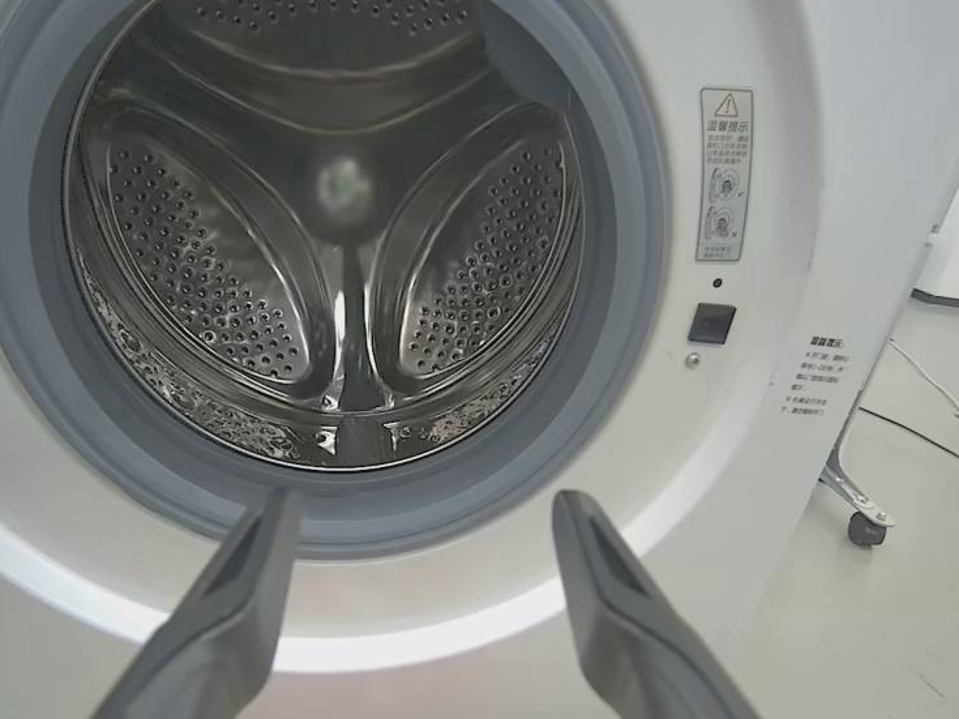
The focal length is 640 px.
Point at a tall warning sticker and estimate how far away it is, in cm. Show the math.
Position in the image: (728, 103)
Opposite edges: (723, 262), (728, 90)
Size in pixels = sqrt((728 - 723)^2 + (262 - 90)^2) = 172 px
Actual size ≈ 8.0 cm
Depth = focal length * actual size / size in pixels = 640 * 8.0 / 172 = 29.8 cm
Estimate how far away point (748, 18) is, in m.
0.272
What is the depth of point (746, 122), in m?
0.295
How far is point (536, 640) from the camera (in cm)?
43.6
